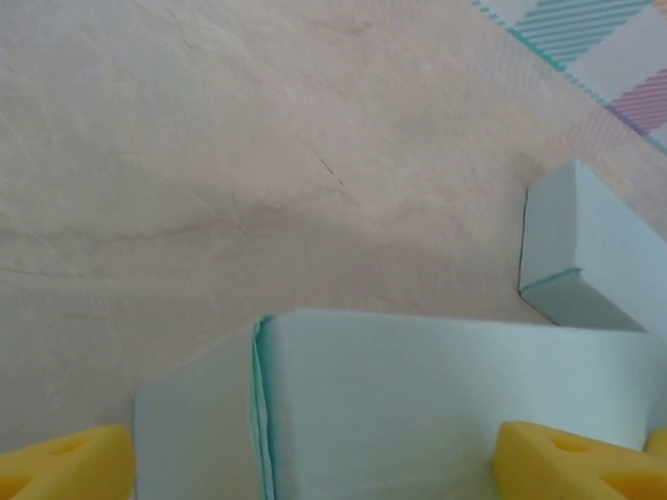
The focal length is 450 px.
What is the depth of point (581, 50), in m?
0.48
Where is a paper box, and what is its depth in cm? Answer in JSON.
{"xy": [327, 431], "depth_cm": 7.6}
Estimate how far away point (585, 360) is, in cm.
12.7
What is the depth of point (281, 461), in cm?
7.2
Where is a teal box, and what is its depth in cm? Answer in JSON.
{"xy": [598, 270], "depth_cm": 27.7}
